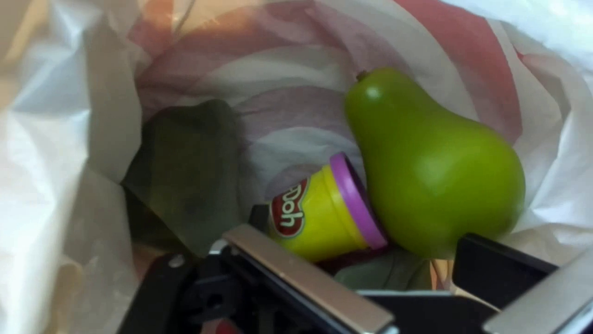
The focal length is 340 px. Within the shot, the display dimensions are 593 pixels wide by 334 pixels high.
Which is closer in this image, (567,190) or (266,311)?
(266,311)

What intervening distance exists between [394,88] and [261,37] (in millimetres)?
77

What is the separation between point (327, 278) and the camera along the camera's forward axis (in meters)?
0.090

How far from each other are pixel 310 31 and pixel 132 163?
0.112m

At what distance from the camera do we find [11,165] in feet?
0.300

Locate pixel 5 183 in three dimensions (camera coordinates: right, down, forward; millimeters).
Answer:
(-77, 4, 90)

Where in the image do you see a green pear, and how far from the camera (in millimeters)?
[431,172], 130 millimeters

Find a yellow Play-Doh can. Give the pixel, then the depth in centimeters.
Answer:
(319, 214), 14.8 centimeters

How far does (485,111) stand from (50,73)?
193 mm

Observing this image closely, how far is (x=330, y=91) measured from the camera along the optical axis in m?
0.184

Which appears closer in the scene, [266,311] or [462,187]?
[266,311]

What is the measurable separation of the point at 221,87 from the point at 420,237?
0.124 metres

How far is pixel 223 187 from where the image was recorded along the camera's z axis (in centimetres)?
17.2

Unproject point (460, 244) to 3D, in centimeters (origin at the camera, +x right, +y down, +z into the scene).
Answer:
(6.3, 2.9, 13.2)

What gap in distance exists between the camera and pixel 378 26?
17.4 cm

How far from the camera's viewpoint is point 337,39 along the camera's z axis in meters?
0.177

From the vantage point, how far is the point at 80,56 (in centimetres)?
10.1

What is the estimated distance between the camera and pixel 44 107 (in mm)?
97

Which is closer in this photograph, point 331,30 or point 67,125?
point 67,125
